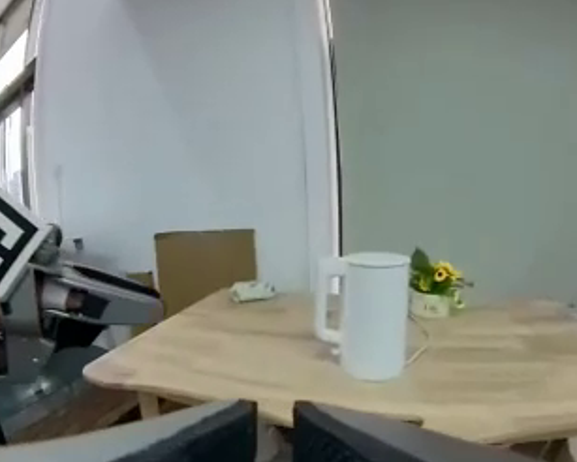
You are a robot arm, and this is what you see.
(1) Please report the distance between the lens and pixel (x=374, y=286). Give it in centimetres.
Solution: 51.7 cm.
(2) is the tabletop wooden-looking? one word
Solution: Yes
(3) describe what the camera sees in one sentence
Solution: A white electric kettle stands on a light wooden table with a small pot of yellow flowers behind it, and part of a robot arm is visible on the left.
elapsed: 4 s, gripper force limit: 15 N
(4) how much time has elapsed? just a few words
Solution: 4 s
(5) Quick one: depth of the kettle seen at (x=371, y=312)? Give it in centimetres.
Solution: 52.2 cm.
